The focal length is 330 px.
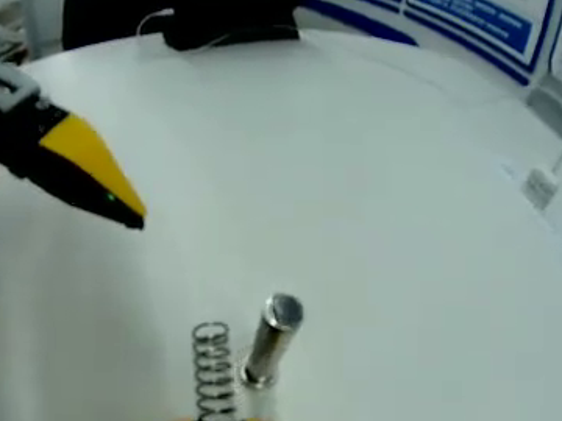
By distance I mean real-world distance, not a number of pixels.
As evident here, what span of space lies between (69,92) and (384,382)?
0.40 meters

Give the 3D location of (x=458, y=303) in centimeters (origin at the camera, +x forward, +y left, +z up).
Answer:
(17.3, -10.9, -5.0)

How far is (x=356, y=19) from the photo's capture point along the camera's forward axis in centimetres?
269.2

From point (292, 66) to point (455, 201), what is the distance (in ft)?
0.88

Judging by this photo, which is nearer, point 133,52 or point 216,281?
point 216,281

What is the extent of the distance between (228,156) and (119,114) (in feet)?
0.40

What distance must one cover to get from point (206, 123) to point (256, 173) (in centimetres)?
7.8

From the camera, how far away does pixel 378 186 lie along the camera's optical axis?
23.7 centimetres

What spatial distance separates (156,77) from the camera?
1.113 ft

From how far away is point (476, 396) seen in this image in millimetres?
132

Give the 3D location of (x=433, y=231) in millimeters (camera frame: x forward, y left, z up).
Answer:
(214, -107, -11)

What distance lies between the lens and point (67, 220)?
0.554ft

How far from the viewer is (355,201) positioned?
0.22m

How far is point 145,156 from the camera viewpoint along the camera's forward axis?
22.3 cm

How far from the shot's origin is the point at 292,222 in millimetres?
195

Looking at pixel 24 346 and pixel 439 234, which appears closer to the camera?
pixel 24 346

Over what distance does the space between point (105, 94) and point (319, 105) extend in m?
0.22

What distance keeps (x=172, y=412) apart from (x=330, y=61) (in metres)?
0.48

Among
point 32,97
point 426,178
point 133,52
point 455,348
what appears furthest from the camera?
point 133,52

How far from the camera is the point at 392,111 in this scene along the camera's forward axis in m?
0.35

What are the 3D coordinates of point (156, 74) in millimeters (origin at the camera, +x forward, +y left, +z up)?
(346, 136, 167)

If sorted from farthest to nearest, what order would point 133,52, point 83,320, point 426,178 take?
1. point 133,52
2. point 426,178
3. point 83,320

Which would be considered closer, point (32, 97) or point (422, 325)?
point (32, 97)
